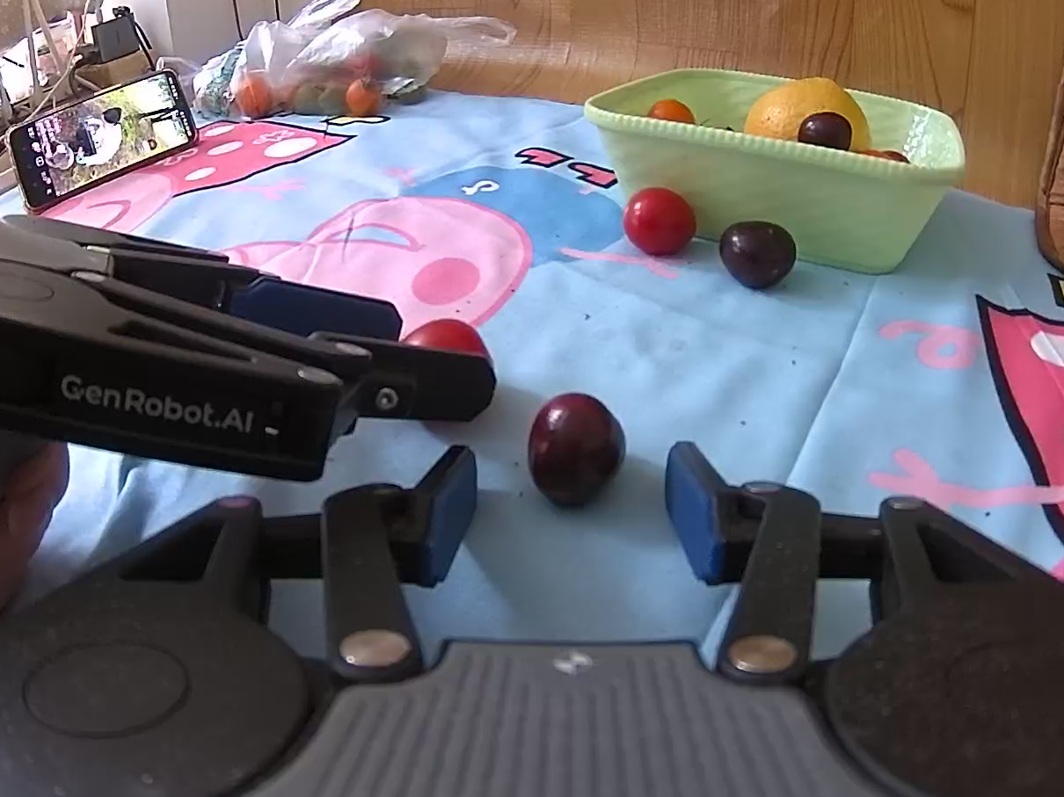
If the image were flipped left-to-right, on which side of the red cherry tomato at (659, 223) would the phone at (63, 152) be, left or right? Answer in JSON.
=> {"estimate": "right"}
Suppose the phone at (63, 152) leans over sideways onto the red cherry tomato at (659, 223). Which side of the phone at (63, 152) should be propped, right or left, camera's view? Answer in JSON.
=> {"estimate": "right"}
